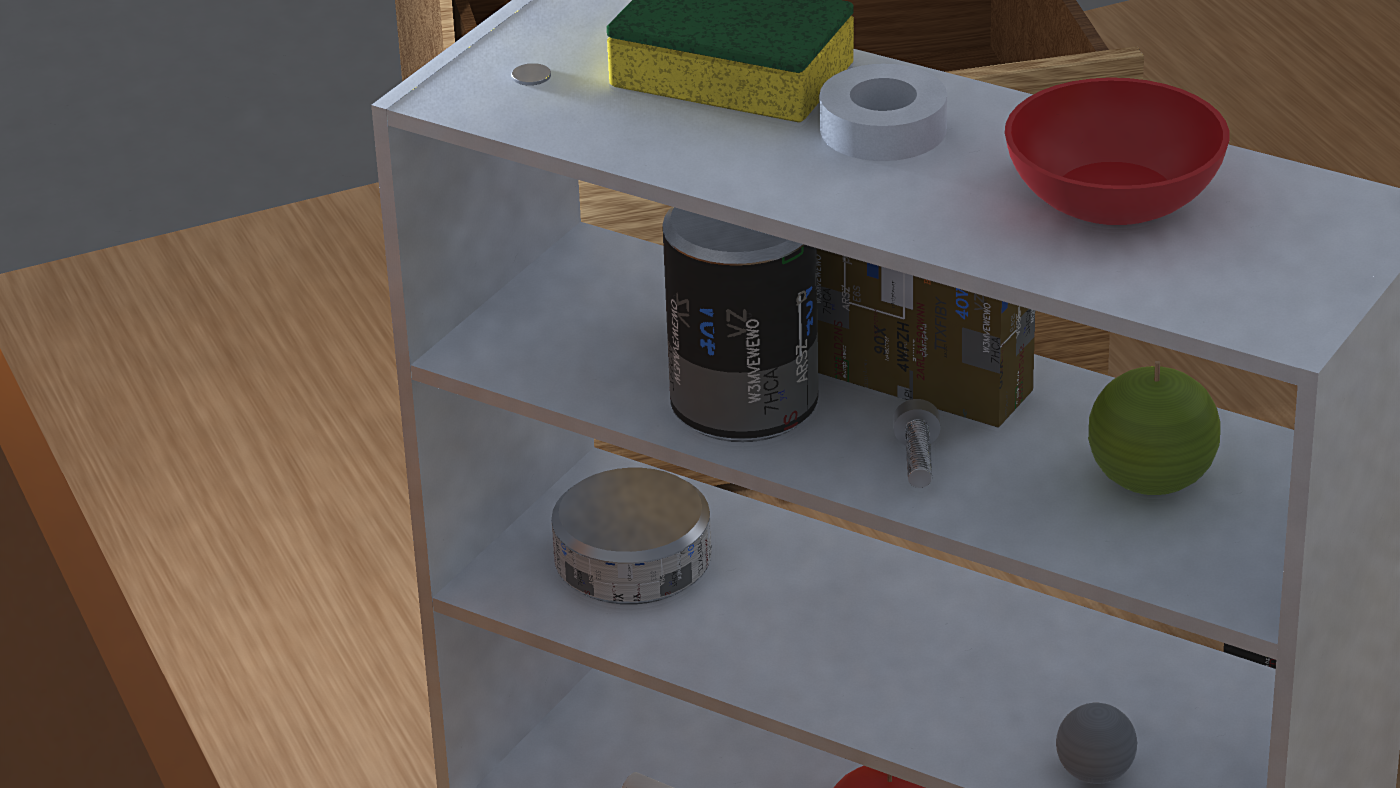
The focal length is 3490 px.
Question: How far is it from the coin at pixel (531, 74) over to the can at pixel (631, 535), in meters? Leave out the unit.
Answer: 0.27

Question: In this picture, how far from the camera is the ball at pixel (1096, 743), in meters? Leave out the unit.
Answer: 1.70

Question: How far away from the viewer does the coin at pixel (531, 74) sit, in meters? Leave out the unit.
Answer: 1.72

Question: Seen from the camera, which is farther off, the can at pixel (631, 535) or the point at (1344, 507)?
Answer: can at pixel (631, 535)

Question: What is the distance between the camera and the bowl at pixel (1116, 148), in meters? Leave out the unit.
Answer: 1.63

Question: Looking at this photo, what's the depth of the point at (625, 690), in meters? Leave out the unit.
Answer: 2.04

